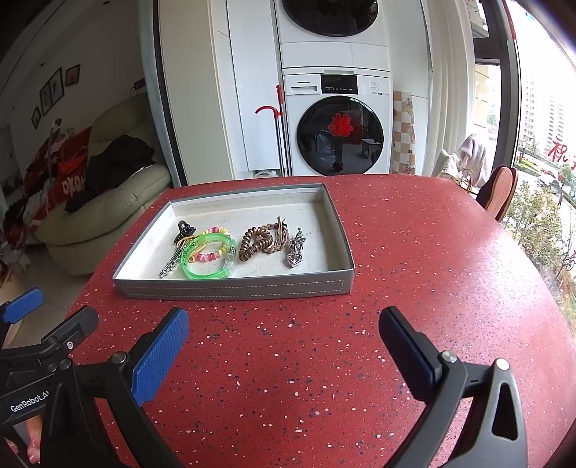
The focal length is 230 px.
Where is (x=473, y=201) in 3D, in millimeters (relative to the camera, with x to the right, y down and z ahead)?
(407, -77, 368)

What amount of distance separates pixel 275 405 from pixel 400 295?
16.6 centimetres

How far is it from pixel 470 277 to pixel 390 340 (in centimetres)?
22.8

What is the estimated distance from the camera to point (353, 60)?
877mm

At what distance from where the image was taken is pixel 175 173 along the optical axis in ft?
3.414

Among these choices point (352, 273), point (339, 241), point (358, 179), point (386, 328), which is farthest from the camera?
point (358, 179)

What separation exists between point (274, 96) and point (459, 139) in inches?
38.71

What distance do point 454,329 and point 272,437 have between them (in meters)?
0.197

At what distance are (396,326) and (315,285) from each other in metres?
0.132

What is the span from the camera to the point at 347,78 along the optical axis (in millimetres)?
946

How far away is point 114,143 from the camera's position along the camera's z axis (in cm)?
98.5

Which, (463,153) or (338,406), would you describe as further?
(463,153)

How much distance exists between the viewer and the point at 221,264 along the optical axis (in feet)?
0.897

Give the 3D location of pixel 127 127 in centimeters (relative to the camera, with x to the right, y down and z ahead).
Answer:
(-105.6, -73.0, 109.3)

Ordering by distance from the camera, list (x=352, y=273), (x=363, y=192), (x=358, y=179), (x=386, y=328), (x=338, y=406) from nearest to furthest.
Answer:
1. (x=386, y=328)
2. (x=338, y=406)
3. (x=352, y=273)
4. (x=363, y=192)
5. (x=358, y=179)

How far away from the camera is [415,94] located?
1053 millimetres

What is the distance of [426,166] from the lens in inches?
42.43

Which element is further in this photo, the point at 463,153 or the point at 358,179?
the point at 463,153

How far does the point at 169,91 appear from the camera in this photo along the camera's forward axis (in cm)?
78.2

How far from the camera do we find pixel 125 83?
51.12 inches

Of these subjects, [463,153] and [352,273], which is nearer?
[352,273]

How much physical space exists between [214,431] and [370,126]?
52.64 inches

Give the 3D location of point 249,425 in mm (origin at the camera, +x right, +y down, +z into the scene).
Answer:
(-28, 145, 124)
